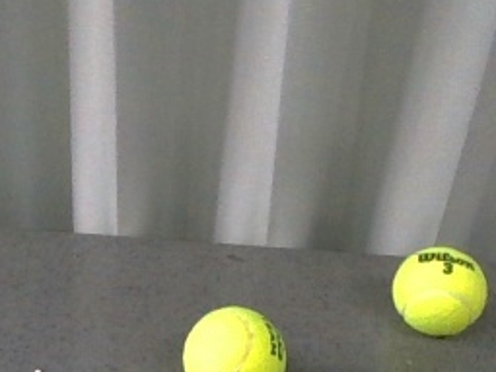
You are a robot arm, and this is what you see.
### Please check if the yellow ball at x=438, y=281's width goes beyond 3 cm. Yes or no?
yes

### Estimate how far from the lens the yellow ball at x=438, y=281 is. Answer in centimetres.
57.8 cm

